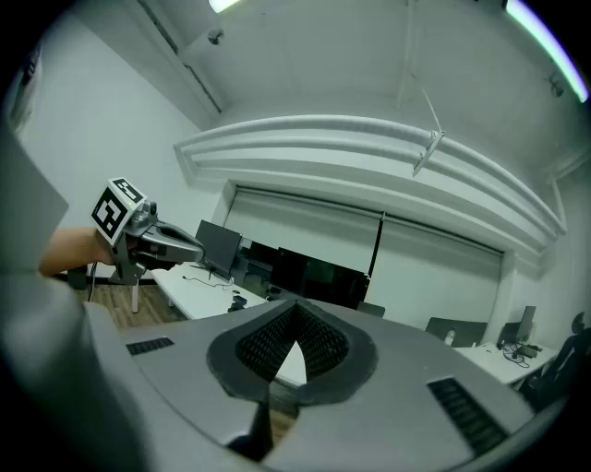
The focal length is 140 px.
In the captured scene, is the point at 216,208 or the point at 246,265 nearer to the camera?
the point at 246,265

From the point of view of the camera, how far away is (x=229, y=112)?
1.945 meters

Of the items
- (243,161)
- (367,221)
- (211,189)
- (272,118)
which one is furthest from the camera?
(211,189)

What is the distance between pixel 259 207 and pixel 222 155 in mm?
880

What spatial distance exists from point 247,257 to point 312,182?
0.935 metres

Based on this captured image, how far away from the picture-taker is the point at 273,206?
5.202 ft

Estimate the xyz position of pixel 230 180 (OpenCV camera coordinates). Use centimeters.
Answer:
(-83.6, -65.8, 162.0)

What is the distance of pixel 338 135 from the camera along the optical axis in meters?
1.296

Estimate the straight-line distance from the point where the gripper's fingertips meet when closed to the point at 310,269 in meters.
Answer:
0.828

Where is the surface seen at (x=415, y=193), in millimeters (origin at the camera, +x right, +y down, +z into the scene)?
(1066, -350, 1010)

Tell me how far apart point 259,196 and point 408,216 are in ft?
5.331

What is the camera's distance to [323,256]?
4.341ft

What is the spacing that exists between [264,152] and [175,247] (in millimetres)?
1491

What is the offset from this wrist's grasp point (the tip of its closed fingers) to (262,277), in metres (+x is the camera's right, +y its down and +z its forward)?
(-0.285, 0.340, 1.058)

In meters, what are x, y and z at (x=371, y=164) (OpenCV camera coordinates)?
(0.644, -0.578, 1.045)

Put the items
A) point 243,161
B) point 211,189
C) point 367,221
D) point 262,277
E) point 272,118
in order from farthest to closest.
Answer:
point 211,189
point 243,161
point 367,221
point 262,277
point 272,118

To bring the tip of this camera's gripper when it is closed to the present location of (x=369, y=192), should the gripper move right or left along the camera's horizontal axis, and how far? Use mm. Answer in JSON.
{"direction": "right", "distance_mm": 650}

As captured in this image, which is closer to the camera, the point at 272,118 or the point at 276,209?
the point at 272,118

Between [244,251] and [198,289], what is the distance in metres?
0.530

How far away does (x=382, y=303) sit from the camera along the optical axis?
3.537 feet

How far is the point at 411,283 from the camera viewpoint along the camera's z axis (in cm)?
104.1

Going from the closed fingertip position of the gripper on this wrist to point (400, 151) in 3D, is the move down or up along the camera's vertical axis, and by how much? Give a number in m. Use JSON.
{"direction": "up", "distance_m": 0.605}

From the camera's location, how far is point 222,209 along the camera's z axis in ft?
5.419

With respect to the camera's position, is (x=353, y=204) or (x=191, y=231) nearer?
(x=353, y=204)

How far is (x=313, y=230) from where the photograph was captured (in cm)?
140.2

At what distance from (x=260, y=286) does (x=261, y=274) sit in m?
0.108

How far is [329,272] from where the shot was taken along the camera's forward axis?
0.867 m
